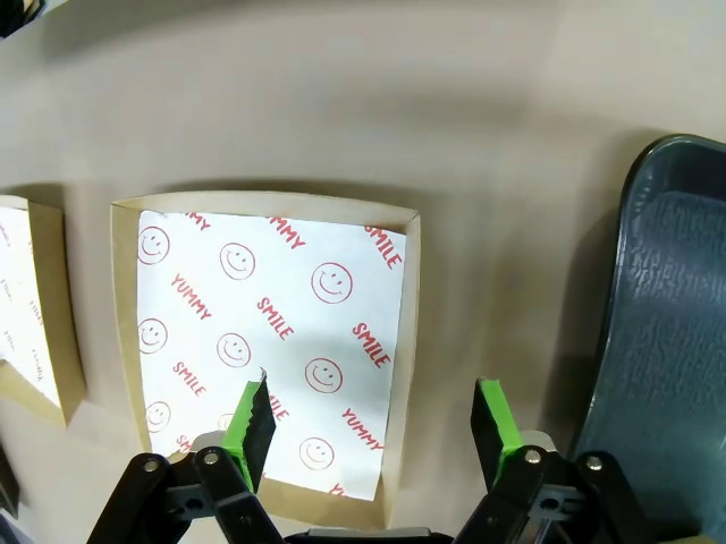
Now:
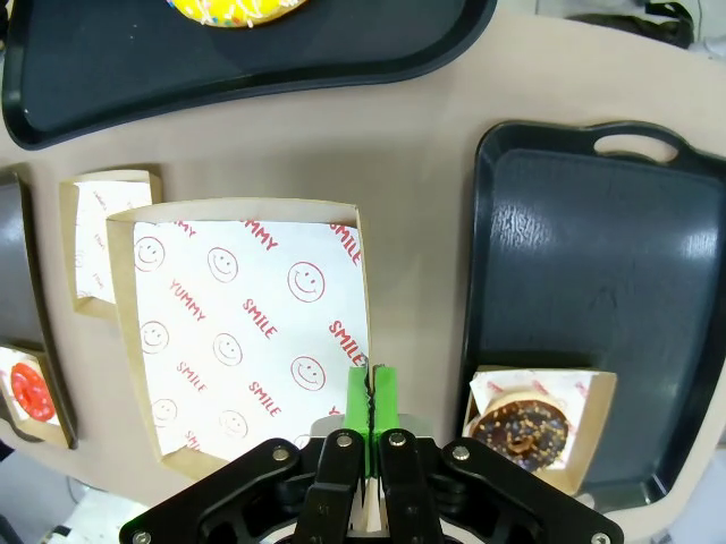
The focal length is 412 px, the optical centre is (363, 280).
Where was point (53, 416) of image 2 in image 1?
out of view
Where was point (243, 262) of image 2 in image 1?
moved
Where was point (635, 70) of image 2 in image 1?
out of view
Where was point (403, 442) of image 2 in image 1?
on the gripper
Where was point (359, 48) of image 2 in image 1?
out of view
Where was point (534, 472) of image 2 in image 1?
out of view
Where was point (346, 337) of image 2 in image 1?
moved
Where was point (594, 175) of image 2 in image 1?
out of view
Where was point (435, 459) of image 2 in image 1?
on the gripper
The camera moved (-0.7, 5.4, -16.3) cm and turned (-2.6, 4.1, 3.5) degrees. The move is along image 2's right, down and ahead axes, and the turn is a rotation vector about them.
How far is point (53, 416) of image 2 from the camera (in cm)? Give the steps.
Same point in image 1: out of view, so can't triangulate
Depth by eye ≈ 41.5 cm
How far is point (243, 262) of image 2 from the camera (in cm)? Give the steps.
Same point in image 1: it moved, so can't triangulate
Depth by eye ≈ 16.7 cm
